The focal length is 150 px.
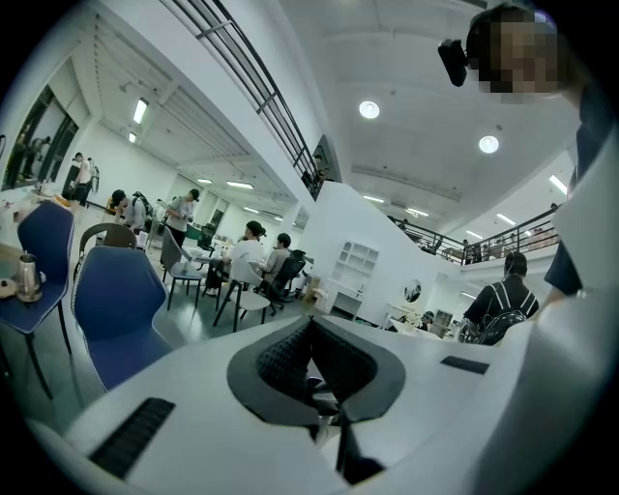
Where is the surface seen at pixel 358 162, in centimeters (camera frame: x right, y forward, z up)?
(217.3, 608.2, 386.4)

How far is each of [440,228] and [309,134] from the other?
8.14 m

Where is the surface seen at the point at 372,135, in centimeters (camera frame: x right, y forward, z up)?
(222.9, 435.1, 401.4)

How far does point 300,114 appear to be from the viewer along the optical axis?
9.897 feet

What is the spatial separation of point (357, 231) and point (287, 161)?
270.3cm

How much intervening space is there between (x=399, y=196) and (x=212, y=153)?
8283 millimetres

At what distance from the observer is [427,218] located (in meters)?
7.50

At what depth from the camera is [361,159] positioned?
5.75 metres

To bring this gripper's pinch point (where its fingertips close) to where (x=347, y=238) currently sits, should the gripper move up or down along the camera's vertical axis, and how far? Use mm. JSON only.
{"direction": "up", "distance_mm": 293}

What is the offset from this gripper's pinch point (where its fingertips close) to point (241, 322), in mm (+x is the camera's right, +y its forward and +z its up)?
(-952, 1635, -977)

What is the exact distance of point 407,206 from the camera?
7.29 meters

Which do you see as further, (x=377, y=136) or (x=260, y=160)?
(x=377, y=136)

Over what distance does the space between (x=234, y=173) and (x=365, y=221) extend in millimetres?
4337

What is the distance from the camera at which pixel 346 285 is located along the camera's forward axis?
3.97 meters

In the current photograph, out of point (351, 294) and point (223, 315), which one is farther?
point (351, 294)

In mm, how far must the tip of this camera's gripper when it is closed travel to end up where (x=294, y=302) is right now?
3598

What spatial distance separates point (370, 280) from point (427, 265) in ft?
5.83

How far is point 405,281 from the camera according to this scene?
3645 millimetres

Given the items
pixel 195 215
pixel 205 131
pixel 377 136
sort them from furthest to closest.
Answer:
pixel 195 215 > pixel 377 136 > pixel 205 131

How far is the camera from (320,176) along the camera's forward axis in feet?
16.35

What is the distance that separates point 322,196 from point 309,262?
231.0 cm

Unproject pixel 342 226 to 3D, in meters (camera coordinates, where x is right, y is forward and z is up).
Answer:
(0.966, 4.404, 0.602)

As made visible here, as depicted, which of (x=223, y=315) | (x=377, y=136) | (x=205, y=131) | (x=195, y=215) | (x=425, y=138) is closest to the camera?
(x=223, y=315)

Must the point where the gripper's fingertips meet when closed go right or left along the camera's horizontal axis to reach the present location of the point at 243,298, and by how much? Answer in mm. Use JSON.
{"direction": "left", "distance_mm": 755}

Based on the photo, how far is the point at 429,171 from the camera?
4.50 m

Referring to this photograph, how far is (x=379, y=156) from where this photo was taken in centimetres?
513.0

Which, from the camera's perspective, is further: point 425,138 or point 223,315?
point 425,138
